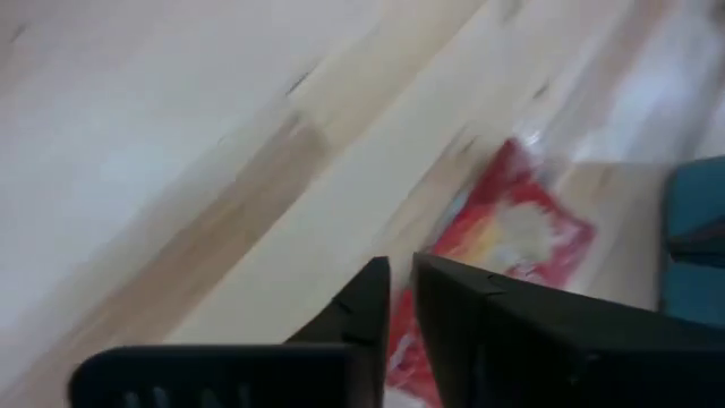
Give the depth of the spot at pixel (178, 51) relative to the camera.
172 millimeters

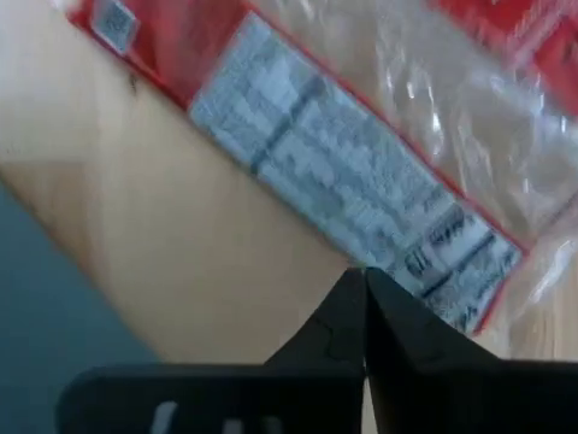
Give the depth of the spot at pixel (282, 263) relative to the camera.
127 millimeters

